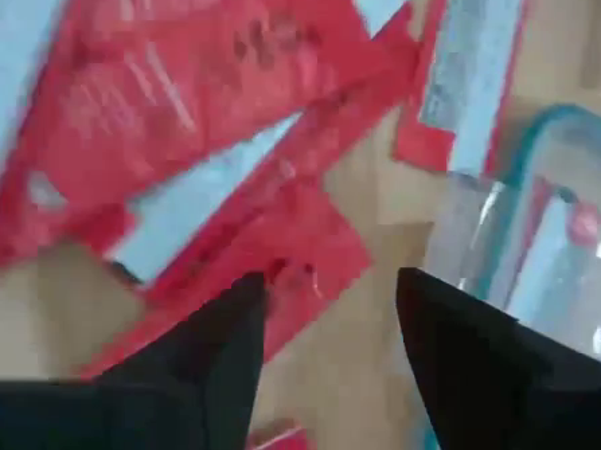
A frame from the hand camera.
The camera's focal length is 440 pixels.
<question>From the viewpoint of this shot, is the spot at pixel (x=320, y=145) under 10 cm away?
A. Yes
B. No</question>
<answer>B. No</answer>
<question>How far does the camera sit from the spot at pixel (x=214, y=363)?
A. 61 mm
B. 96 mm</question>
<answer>A. 61 mm</answer>
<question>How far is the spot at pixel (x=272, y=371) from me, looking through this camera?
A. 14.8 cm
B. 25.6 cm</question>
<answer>A. 14.8 cm</answer>
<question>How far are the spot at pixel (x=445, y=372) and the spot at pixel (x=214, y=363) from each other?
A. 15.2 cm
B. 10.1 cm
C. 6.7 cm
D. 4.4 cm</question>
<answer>D. 4.4 cm</answer>
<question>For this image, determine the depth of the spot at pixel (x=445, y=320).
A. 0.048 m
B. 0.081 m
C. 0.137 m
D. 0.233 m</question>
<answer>B. 0.081 m</answer>
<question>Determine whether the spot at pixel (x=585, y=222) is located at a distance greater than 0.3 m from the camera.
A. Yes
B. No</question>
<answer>B. No</answer>
